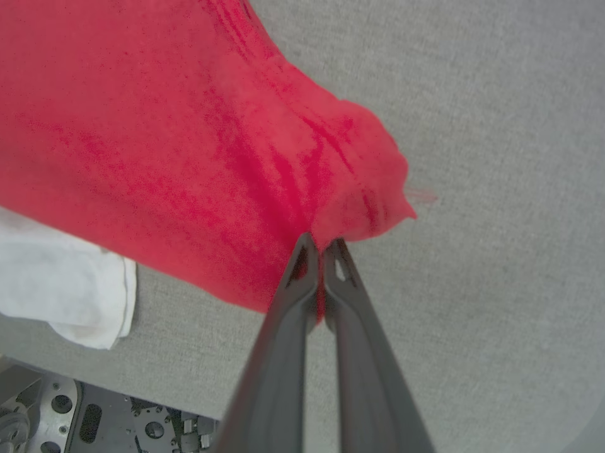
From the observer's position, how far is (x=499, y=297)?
0.615 ft

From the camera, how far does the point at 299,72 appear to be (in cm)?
16.1

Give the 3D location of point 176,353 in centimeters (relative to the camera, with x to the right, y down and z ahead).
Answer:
(-7.7, 7.8, 19.0)

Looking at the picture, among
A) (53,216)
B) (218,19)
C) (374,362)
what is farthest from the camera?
(53,216)

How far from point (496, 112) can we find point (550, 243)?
0.090 m

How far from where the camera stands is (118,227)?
171 millimetres

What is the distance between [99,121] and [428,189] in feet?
0.600

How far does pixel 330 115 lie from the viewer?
0.155 meters

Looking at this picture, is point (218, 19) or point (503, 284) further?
point (503, 284)

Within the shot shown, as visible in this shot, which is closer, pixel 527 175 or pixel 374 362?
pixel 374 362

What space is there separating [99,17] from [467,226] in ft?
0.751

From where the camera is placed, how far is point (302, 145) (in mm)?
152

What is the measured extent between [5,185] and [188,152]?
106 millimetres

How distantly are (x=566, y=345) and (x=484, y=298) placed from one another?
2.83 inches

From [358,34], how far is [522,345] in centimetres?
21.8

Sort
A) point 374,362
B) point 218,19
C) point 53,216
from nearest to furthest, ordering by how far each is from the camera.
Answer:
point 374,362
point 218,19
point 53,216

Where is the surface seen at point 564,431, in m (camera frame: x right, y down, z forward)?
(0.188, 0.148, 0.204)

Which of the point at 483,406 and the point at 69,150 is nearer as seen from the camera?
the point at 69,150

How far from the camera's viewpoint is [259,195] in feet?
0.530

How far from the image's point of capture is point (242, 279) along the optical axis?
171 mm

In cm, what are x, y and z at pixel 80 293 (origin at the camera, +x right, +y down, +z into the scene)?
(-12.5, 3.8, 17.6)

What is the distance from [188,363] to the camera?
0.627 ft

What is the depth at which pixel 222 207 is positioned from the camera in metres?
0.165
